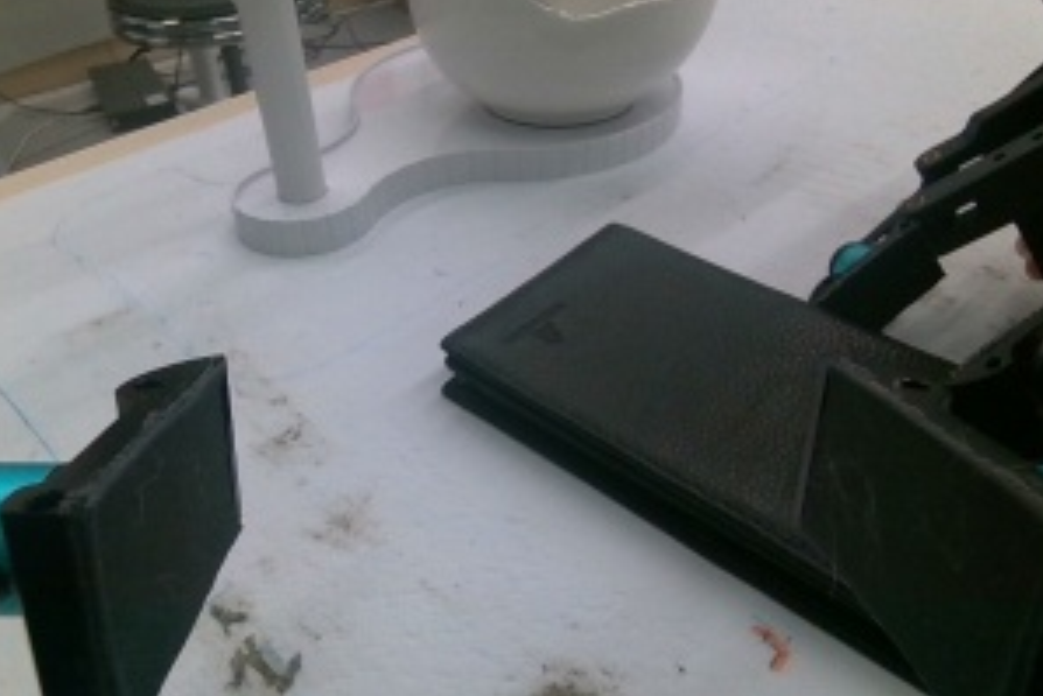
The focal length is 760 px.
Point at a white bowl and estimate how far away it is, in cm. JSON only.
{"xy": [551, 43], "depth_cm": 29.9}
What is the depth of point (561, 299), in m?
0.243
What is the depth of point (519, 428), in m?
0.225
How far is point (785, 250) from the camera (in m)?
0.290
